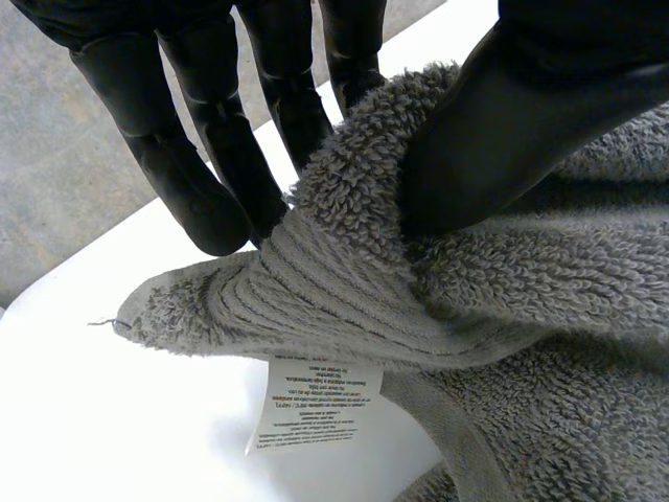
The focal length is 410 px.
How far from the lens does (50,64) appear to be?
504 mm

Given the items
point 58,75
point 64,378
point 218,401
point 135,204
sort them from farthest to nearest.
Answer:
1. point 135,204
2. point 58,75
3. point 64,378
4. point 218,401

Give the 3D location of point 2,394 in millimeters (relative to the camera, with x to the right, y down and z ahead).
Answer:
(-306, 129, 374)

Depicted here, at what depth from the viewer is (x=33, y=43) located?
49.1 centimetres

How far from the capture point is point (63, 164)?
0.55 metres

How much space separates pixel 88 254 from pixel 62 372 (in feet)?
0.84

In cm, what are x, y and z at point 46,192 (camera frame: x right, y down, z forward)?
(-39.2, -8.4, 55.2)

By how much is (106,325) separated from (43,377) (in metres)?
0.07

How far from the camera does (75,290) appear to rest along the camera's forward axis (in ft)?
1.60

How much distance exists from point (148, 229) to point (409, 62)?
40.9 centimetres

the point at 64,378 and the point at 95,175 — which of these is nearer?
the point at 64,378

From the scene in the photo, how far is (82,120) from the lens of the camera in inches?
21.30

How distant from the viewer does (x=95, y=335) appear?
1.237 feet

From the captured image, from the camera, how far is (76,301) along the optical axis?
459mm

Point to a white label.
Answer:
[305, 405]

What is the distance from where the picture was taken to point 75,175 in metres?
0.56

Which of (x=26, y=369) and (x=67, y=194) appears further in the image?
(x=67, y=194)

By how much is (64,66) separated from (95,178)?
0.470 ft
